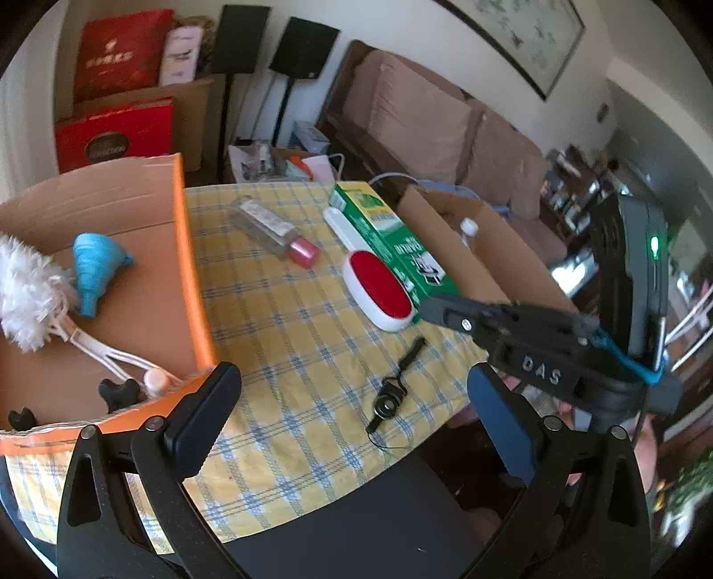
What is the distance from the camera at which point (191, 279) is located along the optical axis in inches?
5.50

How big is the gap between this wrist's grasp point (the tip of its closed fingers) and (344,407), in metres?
0.115

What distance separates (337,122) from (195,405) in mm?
1048

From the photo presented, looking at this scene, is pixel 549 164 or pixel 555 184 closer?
pixel 549 164

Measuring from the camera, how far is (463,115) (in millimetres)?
1032

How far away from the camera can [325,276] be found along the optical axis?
316mm

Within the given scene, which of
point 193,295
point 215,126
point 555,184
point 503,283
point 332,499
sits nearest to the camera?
point 193,295

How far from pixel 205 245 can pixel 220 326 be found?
109 mm

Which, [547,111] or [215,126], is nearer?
[215,126]

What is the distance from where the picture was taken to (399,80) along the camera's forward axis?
811 millimetres

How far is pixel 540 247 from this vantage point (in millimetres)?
1527

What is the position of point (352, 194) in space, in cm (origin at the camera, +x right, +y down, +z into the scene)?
(-0.2, -13.3, 37.9)

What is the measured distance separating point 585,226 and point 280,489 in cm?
390.0

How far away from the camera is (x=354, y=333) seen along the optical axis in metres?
0.279

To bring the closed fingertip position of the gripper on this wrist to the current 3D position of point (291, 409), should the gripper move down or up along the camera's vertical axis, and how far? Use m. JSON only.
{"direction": "down", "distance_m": 0.065}

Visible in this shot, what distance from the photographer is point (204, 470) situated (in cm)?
14.6

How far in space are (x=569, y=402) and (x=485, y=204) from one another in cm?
59.2

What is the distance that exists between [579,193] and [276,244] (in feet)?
10.421

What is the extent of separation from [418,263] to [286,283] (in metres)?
0.157

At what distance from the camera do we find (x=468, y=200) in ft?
1.809

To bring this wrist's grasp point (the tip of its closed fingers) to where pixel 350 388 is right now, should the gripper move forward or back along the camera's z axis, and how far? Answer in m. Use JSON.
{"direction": "forward", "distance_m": 0.106}

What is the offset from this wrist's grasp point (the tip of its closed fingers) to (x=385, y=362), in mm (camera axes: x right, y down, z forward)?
(32, 41, 138)

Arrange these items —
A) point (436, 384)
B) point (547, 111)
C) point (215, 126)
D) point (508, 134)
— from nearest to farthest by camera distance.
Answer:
point (436, 384) < point (215, 126) < point (508, 134) < point (547, 111)

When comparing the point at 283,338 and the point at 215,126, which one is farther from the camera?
the point at 215,126

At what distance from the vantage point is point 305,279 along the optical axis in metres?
0.304

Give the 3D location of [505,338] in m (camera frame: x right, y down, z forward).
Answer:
(0.071, 0.024, 0.114)

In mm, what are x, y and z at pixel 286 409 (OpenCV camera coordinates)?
(-55, 99, 204)
